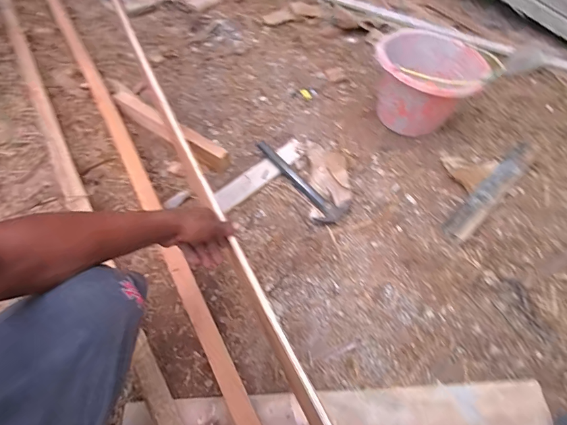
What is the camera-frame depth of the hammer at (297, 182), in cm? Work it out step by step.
Edge pixels: (256, 145), (347, 211)
True size across the view ~ 27.8 cm
Size in the image = sqrt((347 - 256)**2 + (211 - 145)**2) = 112 px
Focal length ~ 380 px
Distance from the camera = focal length * true size / size in the image = 380 * 27.8 / 112 = 94.3 cm
